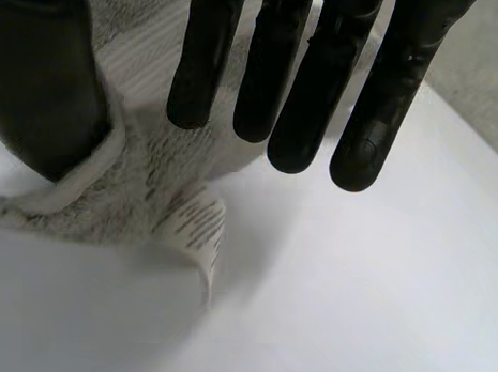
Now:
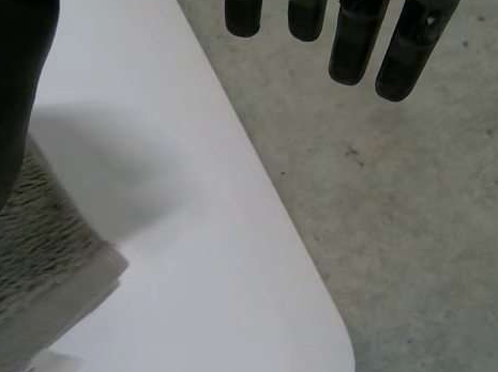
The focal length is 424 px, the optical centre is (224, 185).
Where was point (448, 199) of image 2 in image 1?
out of view
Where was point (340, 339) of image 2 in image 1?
out of view
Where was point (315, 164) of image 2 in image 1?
[487, 73]
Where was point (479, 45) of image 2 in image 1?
out of view
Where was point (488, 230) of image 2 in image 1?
out of view
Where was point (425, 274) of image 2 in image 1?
out of view
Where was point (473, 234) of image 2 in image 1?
out of view
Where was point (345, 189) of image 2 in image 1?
out of view
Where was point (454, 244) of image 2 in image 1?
out of view
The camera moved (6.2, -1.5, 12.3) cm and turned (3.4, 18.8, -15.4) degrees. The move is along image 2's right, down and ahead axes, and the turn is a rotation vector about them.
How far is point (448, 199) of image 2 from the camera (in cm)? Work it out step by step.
Same point in image 1: out of view, so can't triangulate
Estimated depth ≈ 48.9 cm
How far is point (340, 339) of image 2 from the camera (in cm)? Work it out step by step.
Same point in image 1: out of view, so can't triangulate
Estimated depth ≈ 51.4 cm
